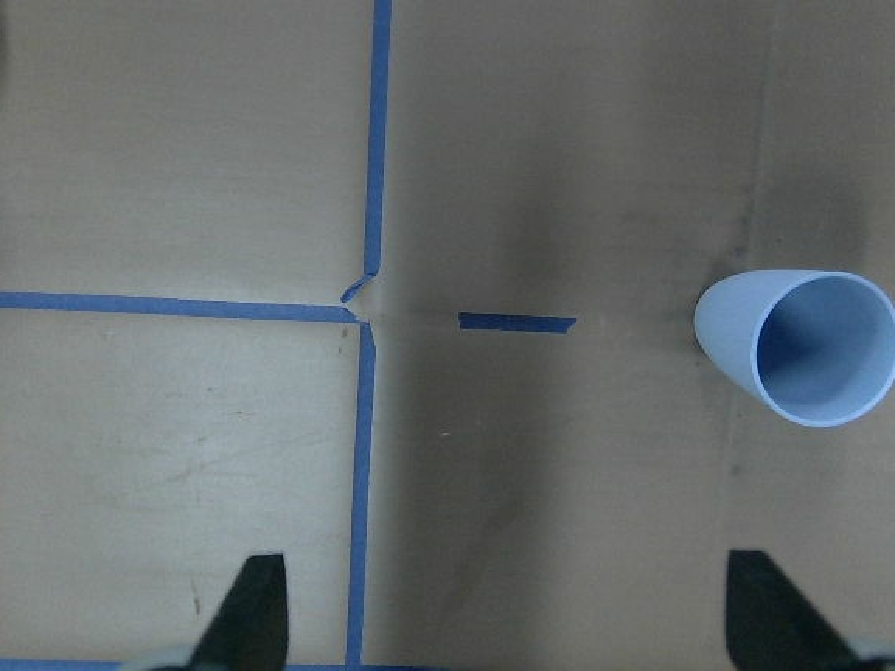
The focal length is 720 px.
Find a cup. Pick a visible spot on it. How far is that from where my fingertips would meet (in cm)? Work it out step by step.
Where the fingertips would meet: at (510, 559), depth ≈ 16.0 cm
Cup: at (808, 340), depth ≈ 42.9 cm
Forward = object depth - fingertip depth = 42.9 - 16.0 = 26.9 cm
Right of the fingertips ≈ 19.8 cm
Down from the fingertips ≈ -3.2 cm
Total distance = sqrt(forward^2 + right^2 + down^2) = sqrt(26.9^2 + 19.8^2 + (-3.2)^2) = 33.6 cm
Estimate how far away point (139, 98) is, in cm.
42.2
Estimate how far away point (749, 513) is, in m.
0.480
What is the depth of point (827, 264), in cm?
46.2
